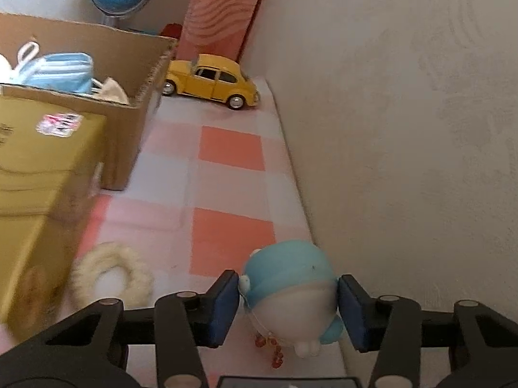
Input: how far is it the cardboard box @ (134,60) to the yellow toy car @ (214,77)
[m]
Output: 0.09m
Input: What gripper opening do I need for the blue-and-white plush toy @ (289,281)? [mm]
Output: 37mm
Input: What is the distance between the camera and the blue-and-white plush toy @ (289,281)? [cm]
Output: 13cm
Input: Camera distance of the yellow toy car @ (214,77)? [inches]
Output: 14in
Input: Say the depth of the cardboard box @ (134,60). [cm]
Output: 28cm
